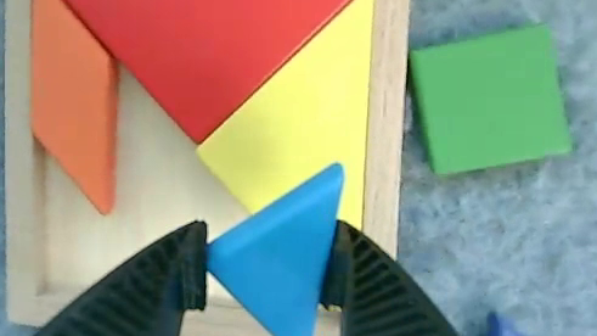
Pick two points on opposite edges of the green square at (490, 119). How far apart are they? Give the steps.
Physical span ~ 3.5 cm
Edges: (475, 36), (499, 166)
Apparent span = sqrt((499 - 475)**2 + (166 - 36)**2) = 132 px
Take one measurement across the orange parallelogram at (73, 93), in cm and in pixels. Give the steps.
Physical span ~ 2.7 cm
Edges: (31, 93), (117, 93)
Apparent span = 117 - 31 = 86 px
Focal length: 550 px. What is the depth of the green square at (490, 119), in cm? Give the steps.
Distance from the camera = focal length * physical span / apparent span = 550 * 3.5 / 132 = 14.6 cm
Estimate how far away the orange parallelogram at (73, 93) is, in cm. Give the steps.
Distance from the camera = focal length * physical span / apparent span = 550 * 2.7 / 86 = 17.3 cm
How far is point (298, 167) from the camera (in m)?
0.16
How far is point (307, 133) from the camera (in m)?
0.16
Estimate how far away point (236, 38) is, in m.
0.16
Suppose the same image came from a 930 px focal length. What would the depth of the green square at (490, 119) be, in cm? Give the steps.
Distance from the camera = focal length * physical span / apparent span = 930 * 3.5 / 132 = 24.7 cm
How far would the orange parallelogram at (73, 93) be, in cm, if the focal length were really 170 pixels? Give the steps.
Distance from the camera = focal length * physical span / apparent span = 170 * 2.7 / 86 = 5.3 cm
